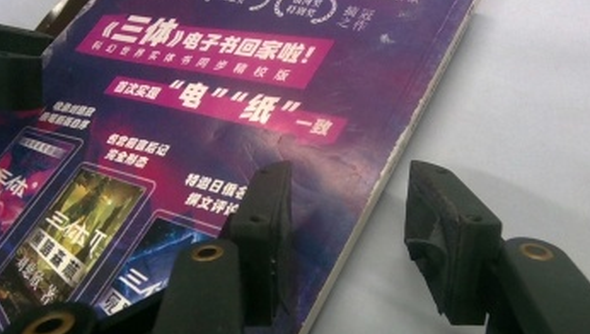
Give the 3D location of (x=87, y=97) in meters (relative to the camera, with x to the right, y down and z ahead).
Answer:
(-0.091, -0.031, 0.169)

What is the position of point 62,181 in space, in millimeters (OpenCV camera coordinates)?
(-92, 6, 151)

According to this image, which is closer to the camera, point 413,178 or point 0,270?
point 413,178

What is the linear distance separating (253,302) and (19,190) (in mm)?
135

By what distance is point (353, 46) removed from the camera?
13.3 centimetres

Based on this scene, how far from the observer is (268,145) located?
12.7 centimetres

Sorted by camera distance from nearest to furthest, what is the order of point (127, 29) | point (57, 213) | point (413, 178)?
1. point (413, 178)
2. point (57, 213)
3. point (127, 29)

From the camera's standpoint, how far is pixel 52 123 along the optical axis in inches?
6.68

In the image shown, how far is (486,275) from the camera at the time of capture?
0.068m

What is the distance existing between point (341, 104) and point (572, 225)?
0.254ft

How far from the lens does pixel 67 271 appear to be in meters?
0.131

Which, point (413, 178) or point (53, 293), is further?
point (53, 293)

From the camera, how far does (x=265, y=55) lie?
14.6 centimetres

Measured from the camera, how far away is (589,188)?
0.103 meters

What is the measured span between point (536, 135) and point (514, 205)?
25 mm

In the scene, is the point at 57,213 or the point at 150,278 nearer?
the point at 150,278

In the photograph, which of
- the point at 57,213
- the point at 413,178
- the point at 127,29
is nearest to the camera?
the point at 413,178

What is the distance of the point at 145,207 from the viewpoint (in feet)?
0.433

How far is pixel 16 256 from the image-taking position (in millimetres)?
143

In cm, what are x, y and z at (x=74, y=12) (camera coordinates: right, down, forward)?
(-11.7, -8.2, 20.2)

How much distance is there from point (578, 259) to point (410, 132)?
59 millimetres

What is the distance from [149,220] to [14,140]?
3.70 inches

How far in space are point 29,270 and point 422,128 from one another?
148 mm
